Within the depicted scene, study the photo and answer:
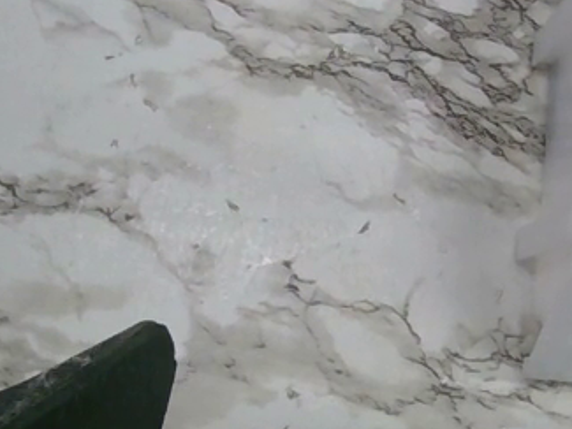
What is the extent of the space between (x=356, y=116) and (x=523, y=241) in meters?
0.091

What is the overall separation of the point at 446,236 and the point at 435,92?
65mm

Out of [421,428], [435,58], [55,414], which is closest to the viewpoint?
[55,414]

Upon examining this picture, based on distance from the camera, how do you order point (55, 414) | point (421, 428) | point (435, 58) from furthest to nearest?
point (435, 58) > point (421, 428) > point (55, 414)

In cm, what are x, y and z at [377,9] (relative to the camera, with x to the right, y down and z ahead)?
(4.2, -9.1, 34.2)

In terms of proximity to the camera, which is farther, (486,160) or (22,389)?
(486,160)

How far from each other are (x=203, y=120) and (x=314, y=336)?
102 mm

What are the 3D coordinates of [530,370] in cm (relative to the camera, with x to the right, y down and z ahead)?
(9.9, 6.3, 29.6)

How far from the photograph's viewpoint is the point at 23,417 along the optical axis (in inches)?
3.97

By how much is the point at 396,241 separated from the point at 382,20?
10.0 centimetres

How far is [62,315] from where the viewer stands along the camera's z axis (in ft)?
1.049

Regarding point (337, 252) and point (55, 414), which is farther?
point (337, 252)

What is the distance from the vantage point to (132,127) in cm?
33.3

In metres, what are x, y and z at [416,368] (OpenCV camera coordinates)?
(0.055, 0.065, 0.314)

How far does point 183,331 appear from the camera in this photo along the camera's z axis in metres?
0.318

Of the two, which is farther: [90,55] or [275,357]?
[90,55]

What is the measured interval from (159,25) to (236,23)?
0.032m

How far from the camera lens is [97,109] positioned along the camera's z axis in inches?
13.16

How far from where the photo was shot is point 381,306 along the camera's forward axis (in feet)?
1.045

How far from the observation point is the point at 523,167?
32.9 cm

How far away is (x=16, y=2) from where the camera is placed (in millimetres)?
342

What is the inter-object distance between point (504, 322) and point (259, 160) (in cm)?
12.5

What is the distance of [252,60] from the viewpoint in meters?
0.337
